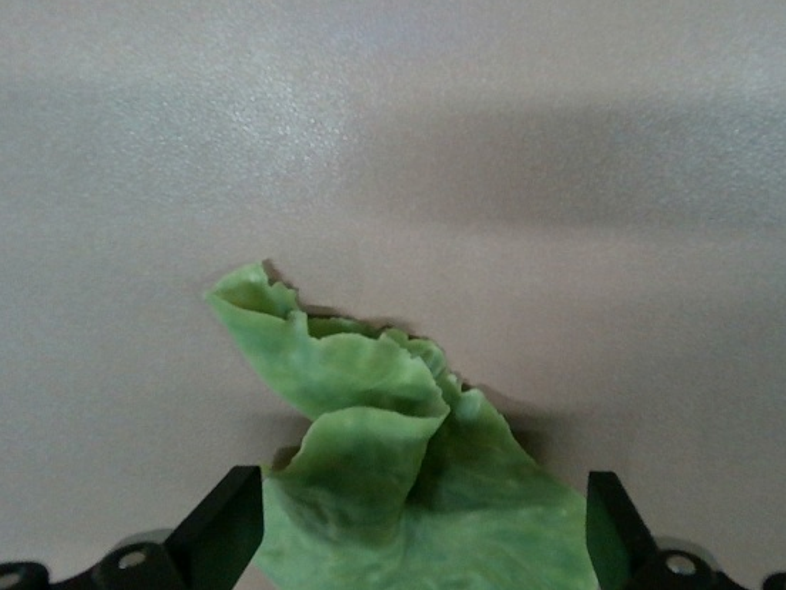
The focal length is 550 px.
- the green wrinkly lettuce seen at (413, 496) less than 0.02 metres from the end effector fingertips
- yes
